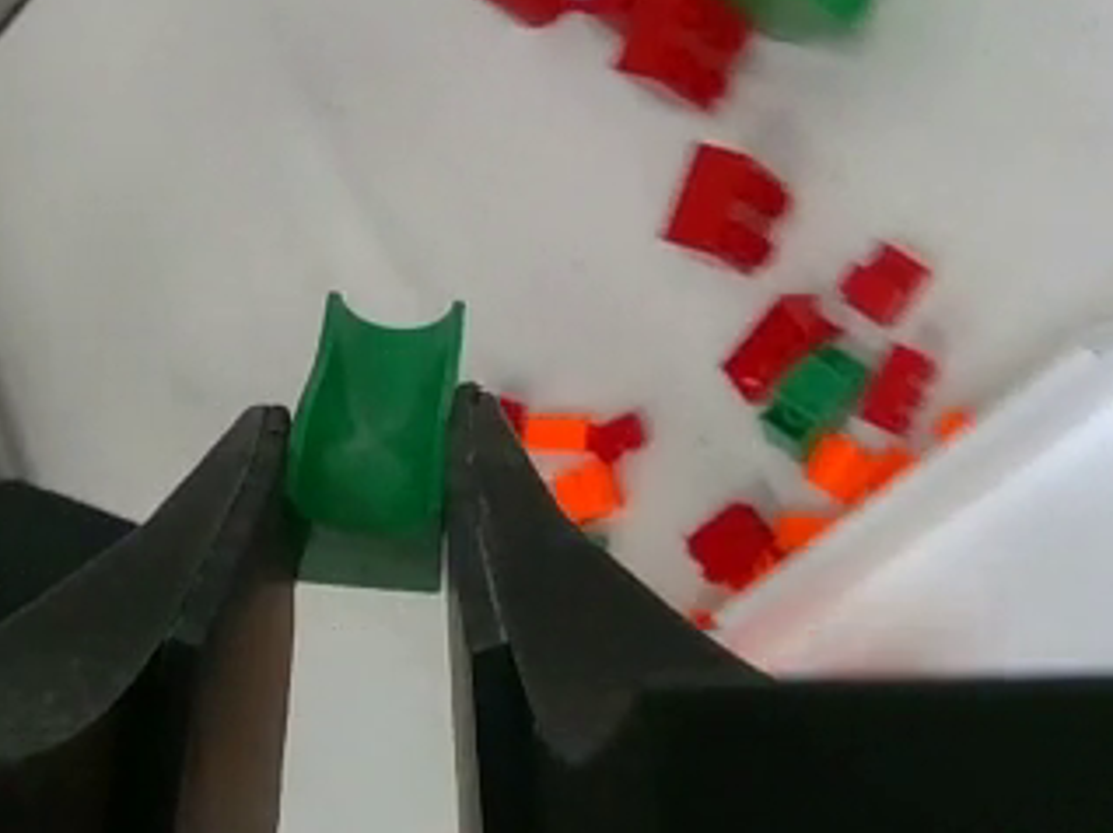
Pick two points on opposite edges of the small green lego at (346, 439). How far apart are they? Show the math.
Actual span ≈ 1.4 cm
Edge pixels: (292, 435), (442, 448)
Span in the image = sqrt((442 - 292)^2 + (448 - 435)^2) = 151 px
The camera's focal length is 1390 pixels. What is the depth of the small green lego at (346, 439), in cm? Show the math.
Distance from the camera = focal length * actual span / span in the image = 1390 * 1.4 / 151 = 12.9 cm
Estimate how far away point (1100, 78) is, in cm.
37.8
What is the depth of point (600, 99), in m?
0.477
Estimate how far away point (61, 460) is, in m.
0.600
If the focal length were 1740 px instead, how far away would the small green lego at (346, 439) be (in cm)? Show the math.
Distance from the camera = focal length * actual span / span in the image = 1740 * 1.4 / 151 = 16.1 cm
